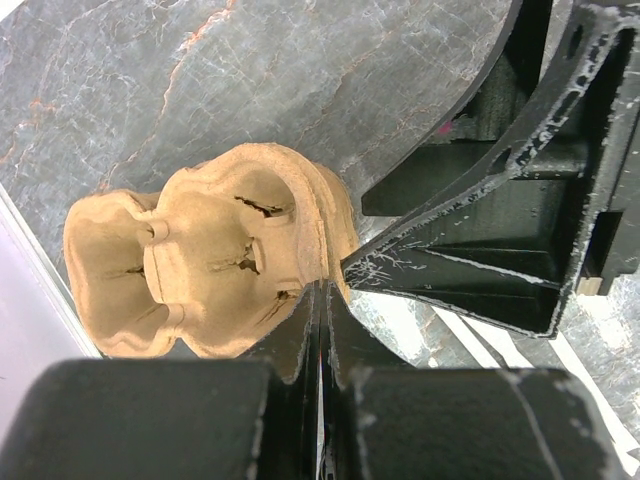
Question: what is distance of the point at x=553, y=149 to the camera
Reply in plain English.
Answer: About 10.6 cm.

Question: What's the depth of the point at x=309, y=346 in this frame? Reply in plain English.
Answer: Looks like 9.0 cm.

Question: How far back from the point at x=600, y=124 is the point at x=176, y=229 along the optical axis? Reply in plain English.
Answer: About 11.5 cm further away.

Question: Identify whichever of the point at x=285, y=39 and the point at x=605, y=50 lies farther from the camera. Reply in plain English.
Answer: The point at x=285, y=39 is the more distant one.

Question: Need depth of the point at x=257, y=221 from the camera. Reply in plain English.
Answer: Its depth is about 29.5 cm.

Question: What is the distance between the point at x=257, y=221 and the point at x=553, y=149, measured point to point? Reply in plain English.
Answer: Around 22.1 cm.

